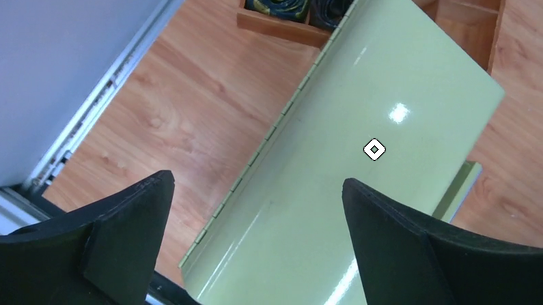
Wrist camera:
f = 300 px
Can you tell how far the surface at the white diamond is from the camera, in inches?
9.0 inches
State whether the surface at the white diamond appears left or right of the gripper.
Right
